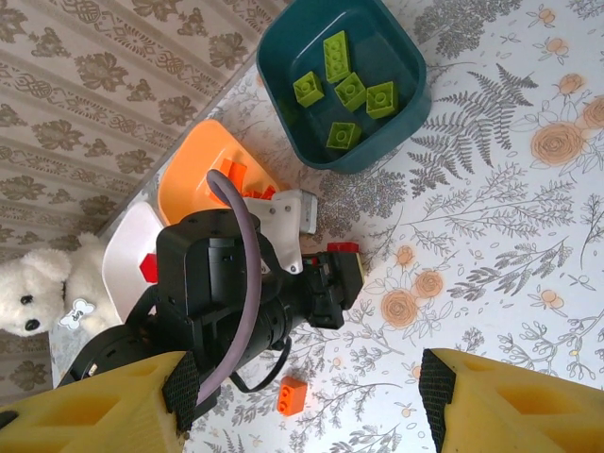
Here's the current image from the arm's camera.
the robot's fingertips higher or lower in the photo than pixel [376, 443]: Higher.
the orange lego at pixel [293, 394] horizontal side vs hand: Left.
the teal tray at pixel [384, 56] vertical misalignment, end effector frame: 2.8 inches up.
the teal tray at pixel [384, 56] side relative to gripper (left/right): Right.
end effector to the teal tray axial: 16.8 inches.
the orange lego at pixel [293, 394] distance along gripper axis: 8.8 inches.
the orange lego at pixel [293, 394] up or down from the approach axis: Down.
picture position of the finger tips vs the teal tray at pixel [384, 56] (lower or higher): Lower.
